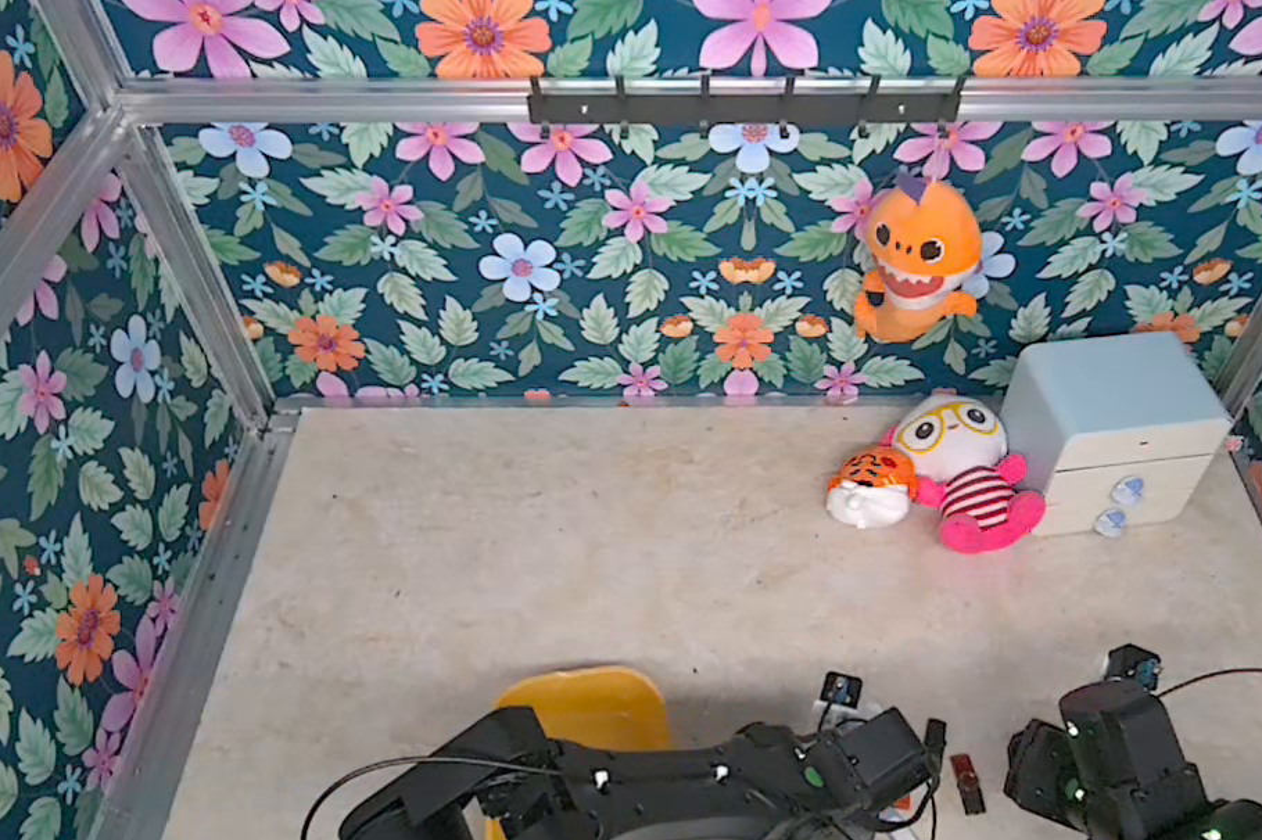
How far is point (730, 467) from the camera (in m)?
1.17
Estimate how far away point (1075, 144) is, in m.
1.01
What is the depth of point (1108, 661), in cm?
79.6
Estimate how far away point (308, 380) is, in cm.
125.1
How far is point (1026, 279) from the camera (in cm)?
113.2
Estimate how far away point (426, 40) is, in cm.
92.0
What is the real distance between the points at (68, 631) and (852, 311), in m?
0.85
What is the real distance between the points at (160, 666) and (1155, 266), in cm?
115.4
